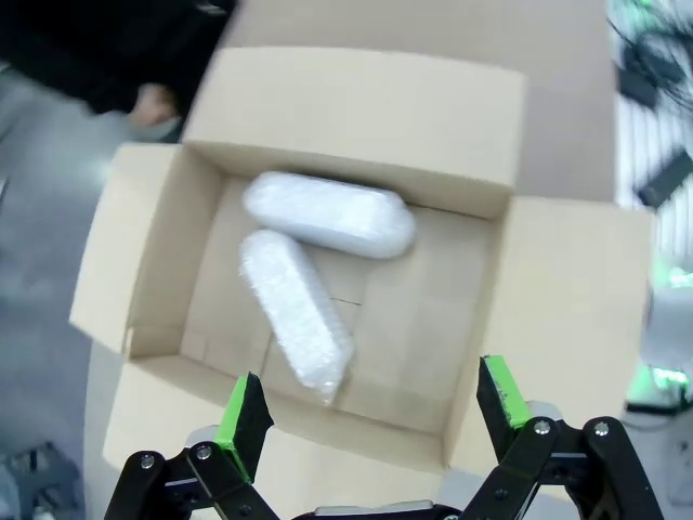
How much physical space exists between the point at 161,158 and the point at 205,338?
8.85 inches

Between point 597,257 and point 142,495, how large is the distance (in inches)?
12.55

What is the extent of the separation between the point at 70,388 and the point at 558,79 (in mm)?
2273

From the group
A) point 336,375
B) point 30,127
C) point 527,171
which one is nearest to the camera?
point 336,375

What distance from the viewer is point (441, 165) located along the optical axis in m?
0.33

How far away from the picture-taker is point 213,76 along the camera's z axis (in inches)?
15.56

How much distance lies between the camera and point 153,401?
1.159 feet

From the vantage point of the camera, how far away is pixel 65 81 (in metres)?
0.49

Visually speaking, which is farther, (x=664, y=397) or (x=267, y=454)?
(x=664, y=397)

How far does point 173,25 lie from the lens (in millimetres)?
571

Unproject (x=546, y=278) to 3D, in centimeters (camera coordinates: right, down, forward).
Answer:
(16.1, 1.1, 28.8)

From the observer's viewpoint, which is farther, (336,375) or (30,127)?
(30,127)

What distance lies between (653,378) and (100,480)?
86.45 inches

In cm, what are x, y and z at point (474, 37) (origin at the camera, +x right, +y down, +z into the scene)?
(17.4, -30.7, 44.9)

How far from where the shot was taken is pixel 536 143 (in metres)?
0.41

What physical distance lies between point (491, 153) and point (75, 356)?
6.854 feet

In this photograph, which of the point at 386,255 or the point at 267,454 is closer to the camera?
the point at 267,454

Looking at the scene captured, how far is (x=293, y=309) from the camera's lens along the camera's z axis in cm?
36.5

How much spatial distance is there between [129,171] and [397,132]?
317 millimetres

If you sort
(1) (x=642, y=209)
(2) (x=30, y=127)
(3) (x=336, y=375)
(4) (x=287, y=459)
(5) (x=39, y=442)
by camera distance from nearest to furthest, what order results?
(1) (x=642, y=209) → (4) (x=287, y=459) → (3) (x=336, y=375) → (5) (x=39, y=442) → (2) (x=30, y=127)

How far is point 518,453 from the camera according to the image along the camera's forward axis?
0.08 meters

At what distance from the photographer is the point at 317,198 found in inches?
14.79

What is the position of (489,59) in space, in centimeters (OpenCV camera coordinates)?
(18.8, -26.9, 44.0)
